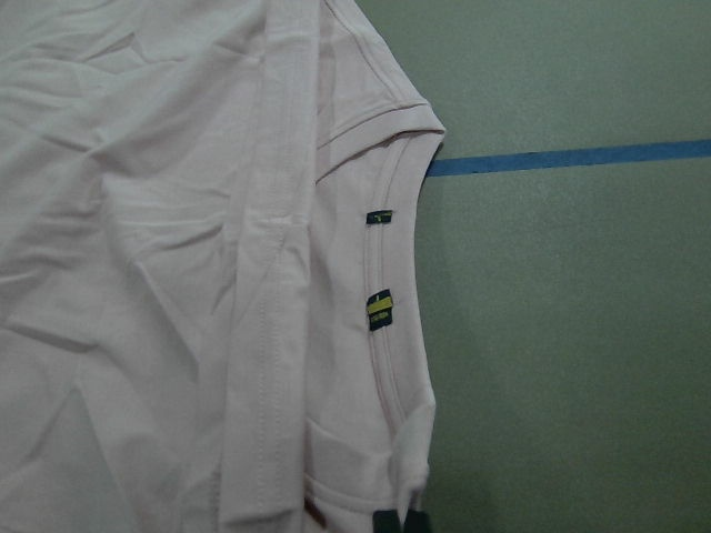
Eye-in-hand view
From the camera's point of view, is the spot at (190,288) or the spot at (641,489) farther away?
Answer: spot at (190,288)
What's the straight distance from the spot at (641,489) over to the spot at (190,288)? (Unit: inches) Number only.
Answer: 8.0
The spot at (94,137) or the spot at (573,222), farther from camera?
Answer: spot at (94,137)
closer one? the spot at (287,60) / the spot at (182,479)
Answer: spot at (182,479)
